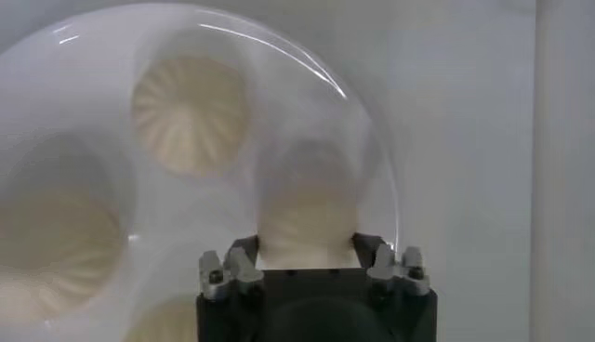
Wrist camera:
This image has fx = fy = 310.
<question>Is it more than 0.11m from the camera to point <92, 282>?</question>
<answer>Yes</answer>
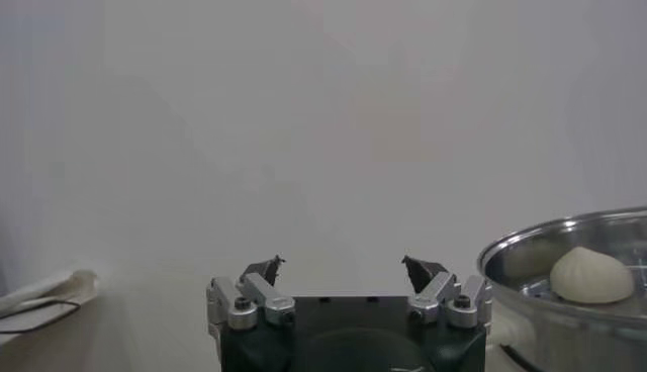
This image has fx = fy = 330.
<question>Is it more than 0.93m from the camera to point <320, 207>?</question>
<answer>No</answer>
